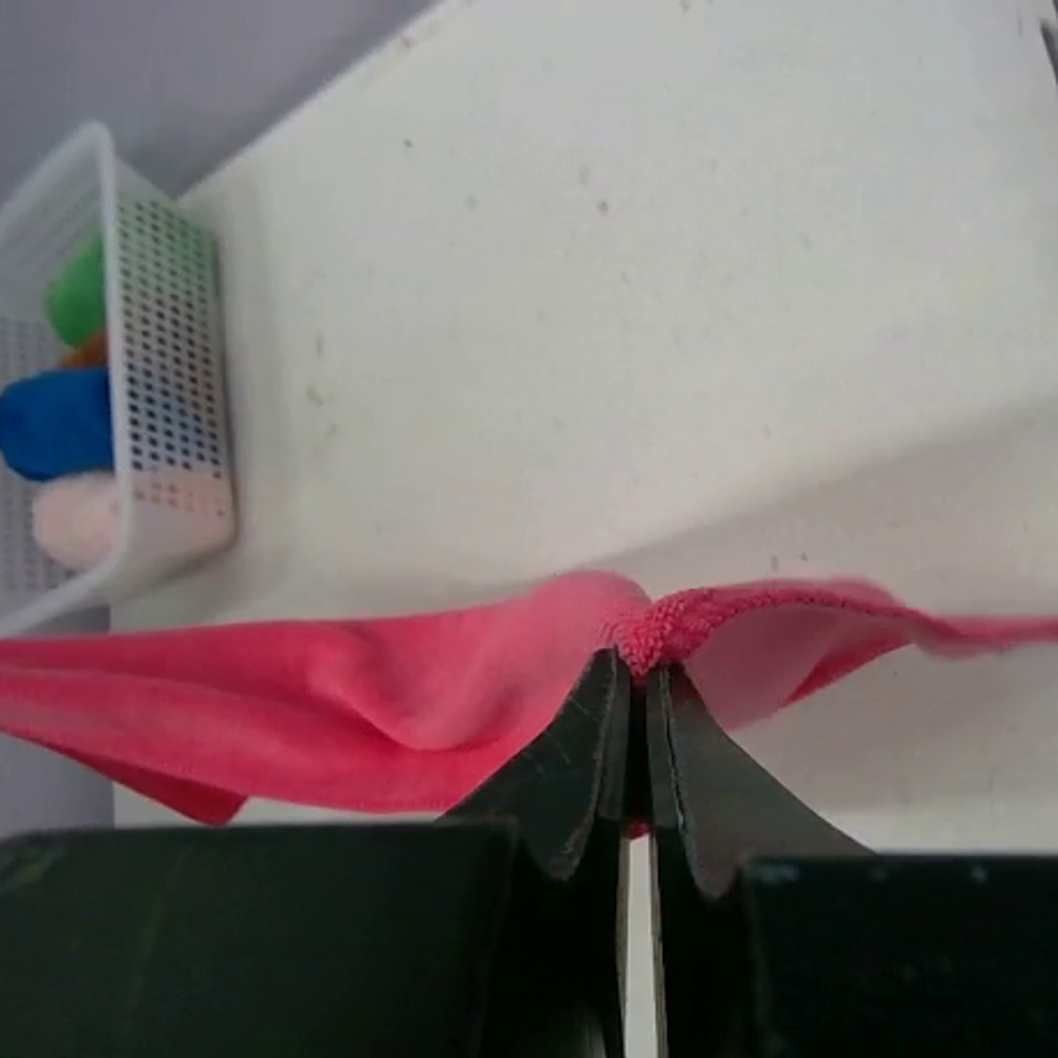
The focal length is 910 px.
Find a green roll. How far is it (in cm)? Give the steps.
Position in the image: (74, 297)
Endpoints: (73, 262), (76, 347)
Span in the image = √((76 - 73)² + (347 - 262)²) = 85 px
Physical span ≈ 6.7 cm
Distance from the camera = focal length · physical span / span in the image = 910 · 6.7 / 85 = 71.7 cm
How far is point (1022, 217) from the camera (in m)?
0.380
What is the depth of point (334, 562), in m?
0.615
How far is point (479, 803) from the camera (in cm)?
8.5
